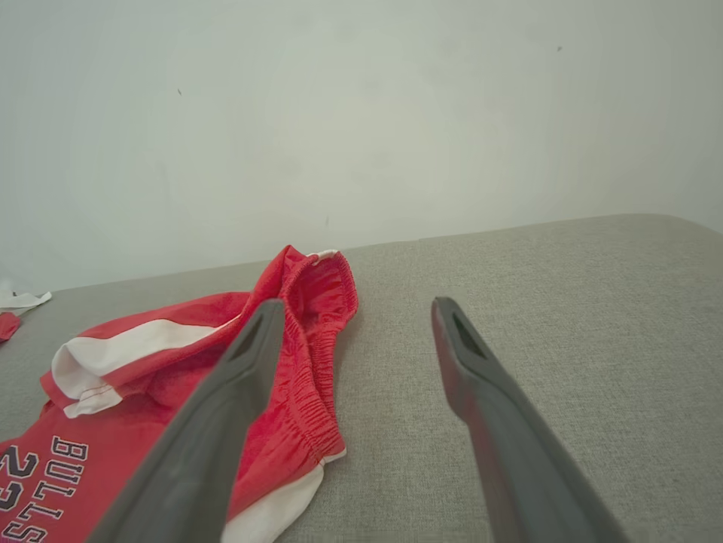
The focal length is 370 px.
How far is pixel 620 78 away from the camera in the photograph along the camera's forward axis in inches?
20.79

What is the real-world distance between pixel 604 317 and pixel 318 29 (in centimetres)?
53.5

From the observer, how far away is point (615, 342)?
0.25m

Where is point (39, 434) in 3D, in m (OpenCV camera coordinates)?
(-0.220, 0.110, 0.239)

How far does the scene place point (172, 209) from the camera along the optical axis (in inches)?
27.40

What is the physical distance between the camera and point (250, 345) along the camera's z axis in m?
0.09

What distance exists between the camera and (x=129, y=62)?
1.978 feet

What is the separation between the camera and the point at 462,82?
0.56 m

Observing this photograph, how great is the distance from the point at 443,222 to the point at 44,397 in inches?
22.52

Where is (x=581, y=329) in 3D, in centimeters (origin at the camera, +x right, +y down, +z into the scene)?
(16.4, 4.4, 26.6)

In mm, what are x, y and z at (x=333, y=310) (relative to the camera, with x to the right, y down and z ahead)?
(-23, 32, 301)

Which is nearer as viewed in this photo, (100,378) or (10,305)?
(100,378)

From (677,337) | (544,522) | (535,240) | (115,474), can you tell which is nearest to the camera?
(544,522)

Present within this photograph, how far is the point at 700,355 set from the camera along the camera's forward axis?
0.23 metres

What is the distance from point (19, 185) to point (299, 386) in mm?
827

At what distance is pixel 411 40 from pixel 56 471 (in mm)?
620

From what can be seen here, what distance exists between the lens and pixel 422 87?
22.33 inches

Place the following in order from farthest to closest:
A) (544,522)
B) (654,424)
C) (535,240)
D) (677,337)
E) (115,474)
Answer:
(535,240) → (677,337) → (115,474) → (654,424) → (544,522)

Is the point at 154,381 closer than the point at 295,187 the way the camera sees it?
Yes

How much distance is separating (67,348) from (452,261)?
1.127ft

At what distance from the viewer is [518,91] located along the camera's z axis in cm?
55.4

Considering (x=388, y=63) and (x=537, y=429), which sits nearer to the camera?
(x=537, y=429)

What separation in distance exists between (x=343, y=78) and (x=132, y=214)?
1.530ft
